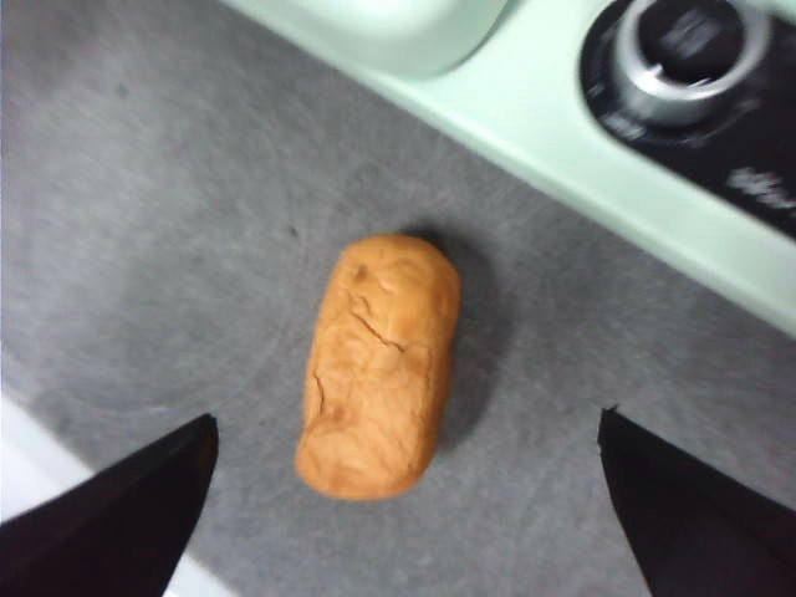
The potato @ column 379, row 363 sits 17.7 cm from the camera.
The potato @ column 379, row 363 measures 4.8 cm across.
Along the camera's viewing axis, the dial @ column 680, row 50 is 13.7 cm out.
